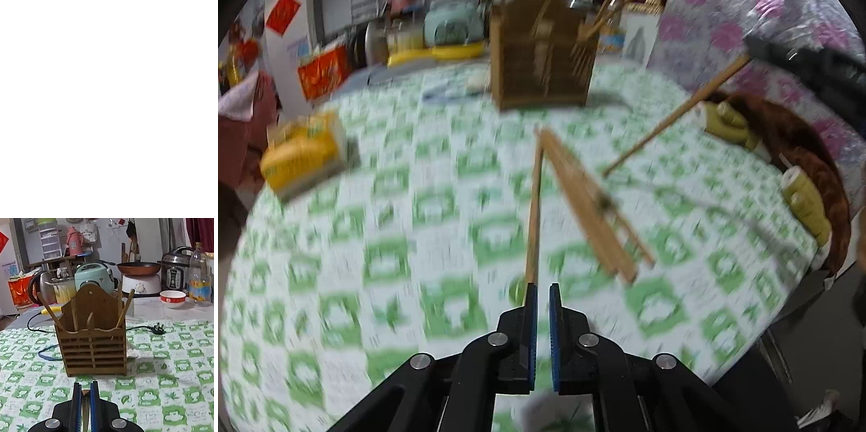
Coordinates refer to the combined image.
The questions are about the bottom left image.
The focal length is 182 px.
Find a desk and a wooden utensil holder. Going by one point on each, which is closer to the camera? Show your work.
Desk: pixel (189, 404), depth: about 28.6 cm
Wooden utensil holder: pixel (93, 341), depth: about 37.5 cm
Depths: 28.6 < 37.5
Answer: desk
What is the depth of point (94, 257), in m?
2.31
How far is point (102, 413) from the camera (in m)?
0.09
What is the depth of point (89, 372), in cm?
41.3
